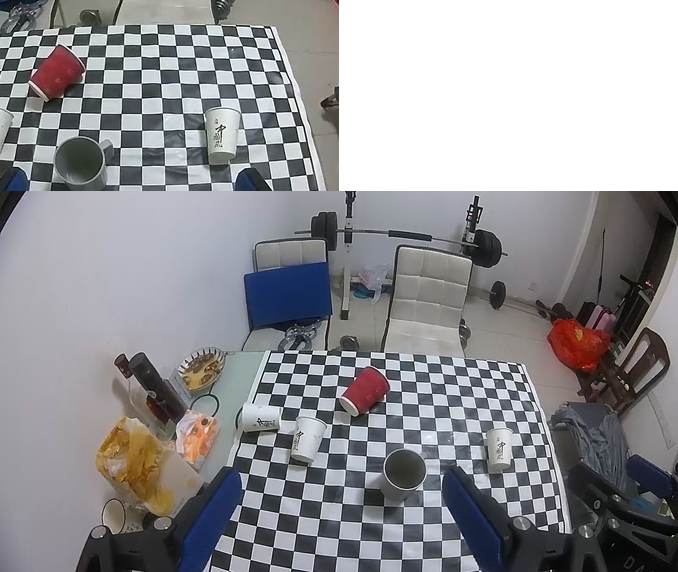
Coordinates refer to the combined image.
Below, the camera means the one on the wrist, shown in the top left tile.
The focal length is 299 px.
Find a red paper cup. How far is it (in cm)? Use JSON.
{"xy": [56, 72], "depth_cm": 62.1}
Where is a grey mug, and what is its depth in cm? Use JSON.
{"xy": [81, 165], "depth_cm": 51.4}
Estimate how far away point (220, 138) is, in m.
0.54
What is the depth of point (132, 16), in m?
1.24
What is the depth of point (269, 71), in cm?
69.4
